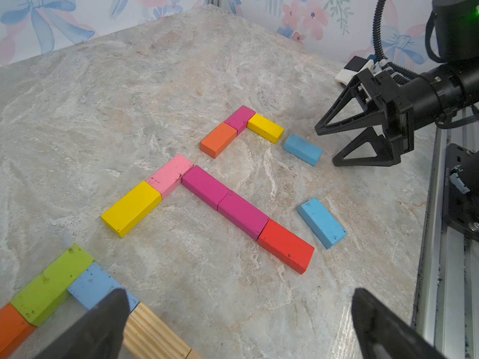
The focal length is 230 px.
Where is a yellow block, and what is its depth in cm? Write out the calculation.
Position in the image: (125, 213)
Edges: (123, 197), (142, 218)
Size in pixels = √((142 − 123)² + (218 − 197)²) = 28 px
Actual size ≈ 3.3 cm
Depth = focal length × actual size ÷ size in pixels = 230 × 3.3 ÷ 28 = 27.1 cm
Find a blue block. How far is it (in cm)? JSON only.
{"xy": [330, 232], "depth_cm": 28.6}
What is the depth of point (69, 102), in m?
0.382
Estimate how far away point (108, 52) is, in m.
0.486
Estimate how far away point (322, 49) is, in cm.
67.5
